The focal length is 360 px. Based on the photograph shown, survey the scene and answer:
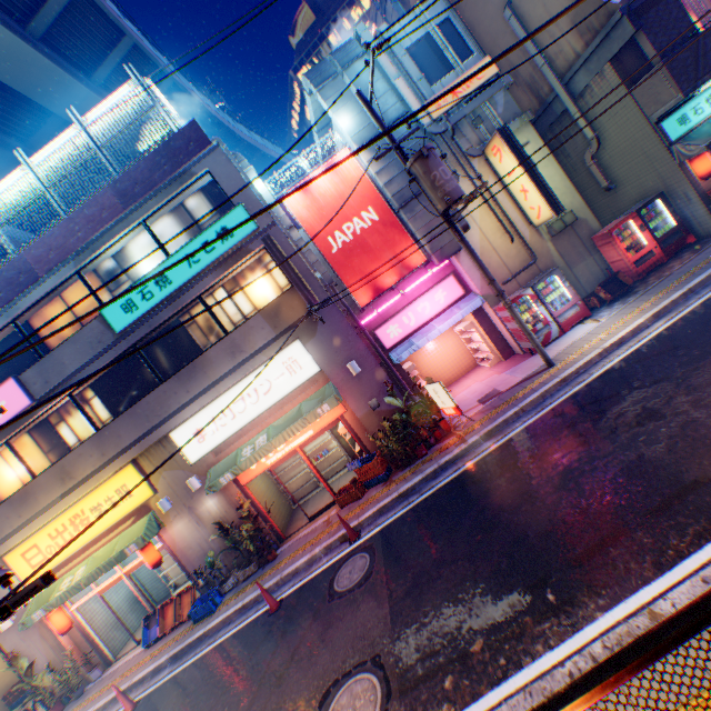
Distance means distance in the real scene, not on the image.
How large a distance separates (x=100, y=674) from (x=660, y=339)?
20132 millimetres

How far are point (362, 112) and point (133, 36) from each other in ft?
54.6

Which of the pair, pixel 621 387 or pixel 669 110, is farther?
pixel 669 110

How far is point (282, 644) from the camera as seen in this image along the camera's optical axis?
25.3 ft

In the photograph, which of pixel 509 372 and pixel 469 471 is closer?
pixel 469 471

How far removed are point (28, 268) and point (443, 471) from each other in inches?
570

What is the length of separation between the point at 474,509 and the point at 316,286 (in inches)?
307

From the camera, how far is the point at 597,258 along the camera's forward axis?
13.2 metres

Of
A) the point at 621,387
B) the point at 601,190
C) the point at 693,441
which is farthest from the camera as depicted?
the point at 601,190

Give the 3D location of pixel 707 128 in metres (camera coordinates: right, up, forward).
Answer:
(10.87, 7.02, 10.99)

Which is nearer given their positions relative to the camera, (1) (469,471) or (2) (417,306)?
(1) (469,471)

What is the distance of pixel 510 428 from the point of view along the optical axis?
31.4ft

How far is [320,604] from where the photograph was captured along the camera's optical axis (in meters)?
8.10

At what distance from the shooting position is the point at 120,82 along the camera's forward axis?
2119 cm

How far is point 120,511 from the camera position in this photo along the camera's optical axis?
12.1 m

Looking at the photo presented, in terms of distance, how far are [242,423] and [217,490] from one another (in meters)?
2.16

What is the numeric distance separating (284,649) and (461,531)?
452cm

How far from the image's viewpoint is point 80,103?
750 inches

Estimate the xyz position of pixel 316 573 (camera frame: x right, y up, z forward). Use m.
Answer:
(-1.05, -5.80, 9.45)

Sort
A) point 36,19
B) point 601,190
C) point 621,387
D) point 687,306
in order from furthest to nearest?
point 36,19, point 601,190, point 687,306, point 621,387

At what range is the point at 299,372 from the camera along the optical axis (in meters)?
11.8

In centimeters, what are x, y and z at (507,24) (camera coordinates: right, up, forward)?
(568, 1238, 1331)

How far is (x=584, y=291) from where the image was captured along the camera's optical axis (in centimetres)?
1329
